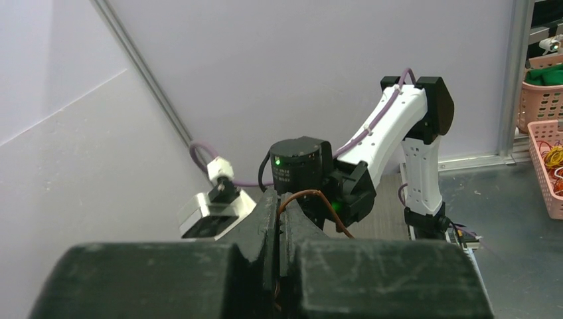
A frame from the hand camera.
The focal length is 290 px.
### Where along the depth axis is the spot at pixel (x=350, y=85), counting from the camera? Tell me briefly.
Close to 82.6 centimeters.

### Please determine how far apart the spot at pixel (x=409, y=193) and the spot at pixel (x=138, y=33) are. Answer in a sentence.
I get 87.7 centimeters.

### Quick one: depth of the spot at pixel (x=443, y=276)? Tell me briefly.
Roughly 3.2 centimeters from the viewpoint.

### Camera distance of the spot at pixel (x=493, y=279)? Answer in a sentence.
It's 60.8 centimeters away.

